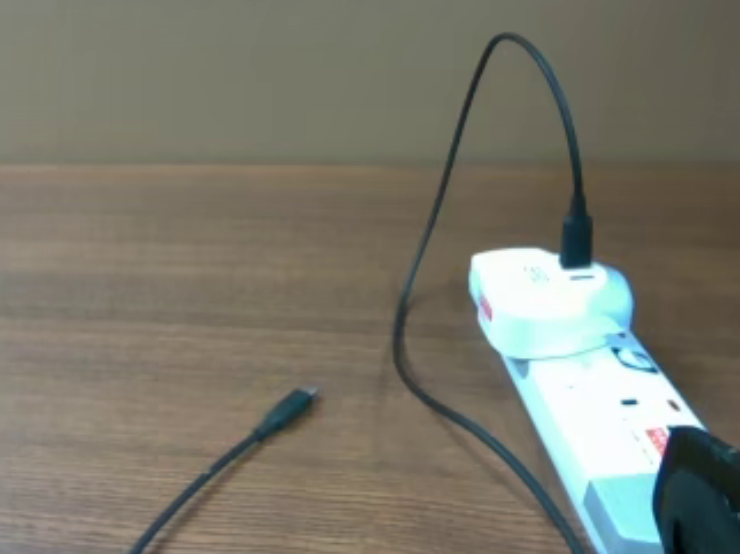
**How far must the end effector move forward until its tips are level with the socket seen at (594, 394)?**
Around 0.189m

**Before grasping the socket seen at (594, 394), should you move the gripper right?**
Yes

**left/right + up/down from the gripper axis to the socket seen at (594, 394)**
Right by 0.129m and down by 0.149m

